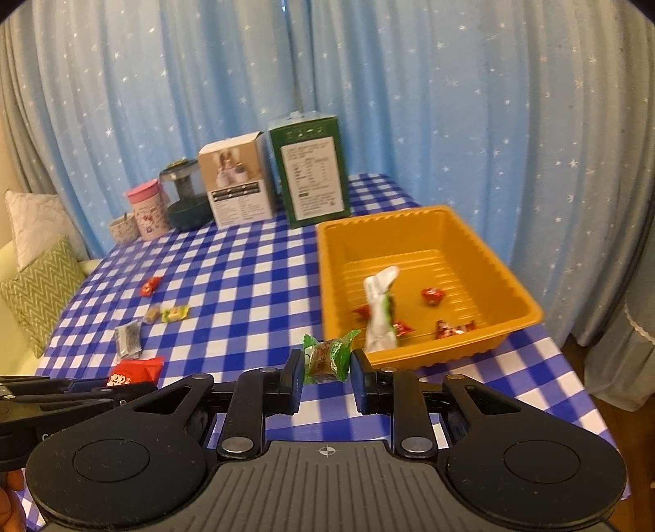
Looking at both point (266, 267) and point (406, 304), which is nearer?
point (406, 304)

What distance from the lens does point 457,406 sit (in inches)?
2.86

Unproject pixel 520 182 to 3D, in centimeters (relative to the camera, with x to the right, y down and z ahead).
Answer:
(61.9, -32.2, 80.4)

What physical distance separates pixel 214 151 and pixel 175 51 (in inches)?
19.50

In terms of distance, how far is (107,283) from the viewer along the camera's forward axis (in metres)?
0.546

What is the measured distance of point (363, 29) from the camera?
0.601 m

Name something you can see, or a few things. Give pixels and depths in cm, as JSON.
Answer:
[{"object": "small green-wrapped candy", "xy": [328, 358], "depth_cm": 13.7}, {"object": "orange ribbed plastic tray", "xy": [520, 295], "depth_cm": 27.0}, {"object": "white bone-shaped packet", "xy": [379, 311], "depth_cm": 31.4}]

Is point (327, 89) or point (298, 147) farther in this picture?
point (327, 89)

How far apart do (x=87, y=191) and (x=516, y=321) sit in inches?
59.28

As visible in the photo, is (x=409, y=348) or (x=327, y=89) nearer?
(x=409, y=348)

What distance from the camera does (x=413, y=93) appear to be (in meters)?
0.686

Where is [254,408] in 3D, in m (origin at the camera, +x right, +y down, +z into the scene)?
(-0.018, 0.032, 0.072)

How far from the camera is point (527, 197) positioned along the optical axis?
81.5cm

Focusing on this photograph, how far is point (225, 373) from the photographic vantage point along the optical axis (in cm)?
33.5

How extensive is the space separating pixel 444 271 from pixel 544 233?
0.699 m

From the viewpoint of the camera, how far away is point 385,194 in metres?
0.669

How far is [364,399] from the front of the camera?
0.092 metres

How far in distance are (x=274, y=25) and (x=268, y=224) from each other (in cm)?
53.4
